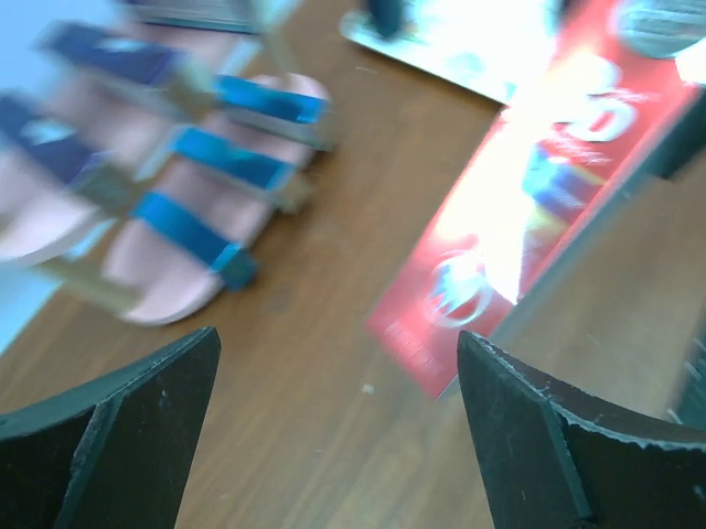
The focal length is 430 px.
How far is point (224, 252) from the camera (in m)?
0.442
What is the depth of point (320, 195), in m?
0.540
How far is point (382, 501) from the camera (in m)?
0.370
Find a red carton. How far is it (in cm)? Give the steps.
Location: (577, 138)
Opposite edges: (413, 377), (653, 58)
Apparent size = √((653 − 413)² + (377 − 58)²) = 399 px
Actual size ≈ 16.3 cm
Depth = focal length × actual size / apparent size = 430 × 16.3 / 399 = 17.6 cm
